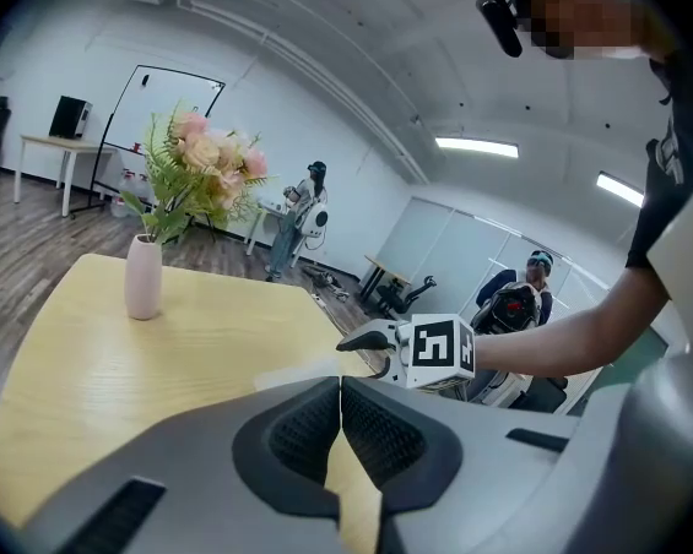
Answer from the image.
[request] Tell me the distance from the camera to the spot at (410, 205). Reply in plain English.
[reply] The depth is 4.00 m.
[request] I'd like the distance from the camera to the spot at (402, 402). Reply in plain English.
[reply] I'd say 0.07 m.
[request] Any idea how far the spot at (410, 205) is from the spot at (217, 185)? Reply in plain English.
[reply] roughly 4.42 m
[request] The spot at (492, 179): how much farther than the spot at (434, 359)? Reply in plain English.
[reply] by 2.59 m
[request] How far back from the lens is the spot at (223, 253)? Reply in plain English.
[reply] That's 2.16 m.
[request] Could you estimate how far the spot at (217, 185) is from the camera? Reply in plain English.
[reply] Its depth is about 0.18 m.
